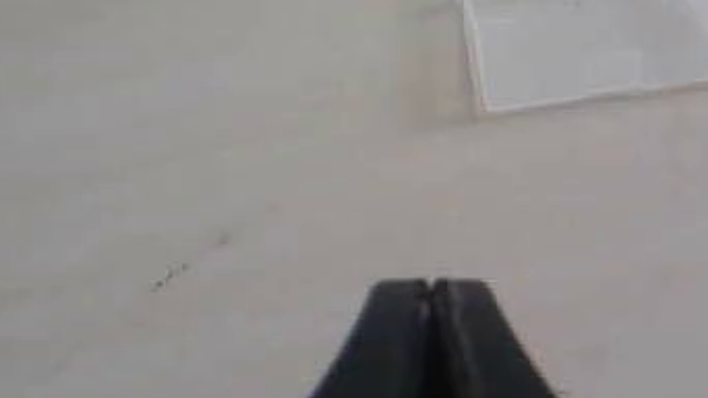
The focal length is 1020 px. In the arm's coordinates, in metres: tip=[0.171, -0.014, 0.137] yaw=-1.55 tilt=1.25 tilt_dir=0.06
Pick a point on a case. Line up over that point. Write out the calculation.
Case: at (580, 5)
Spot straight below the gripper: below the image
Offset right in the image: about 0.054 m
Offset up in the image: about 0.330 m
Image right, in the arm's axes = (cos(yaw), sin(yaw)) = (cos(-1.55), sin(-1.55)) = (0.021, -1.000)
Image up, in the arm's axes = (-sin(yaw), cos(yaw)) = (1.000, 0.021)
Move = offset right * image right + offset up * image up = 0.054 * (0.021, -1.000) + 0.330 * (1.000, 0.021) = (0.331, -0.047) m
New position = tip + move = (0.171, -0.014) + (0.331, -0.047) = (0.502, -0.061) m
Distance to move = sqrt(0.331^2 + (-0.047)^2) = 0.334 m
Lined up already (within 0.02 m)? 0.334 >= 0.02, so no
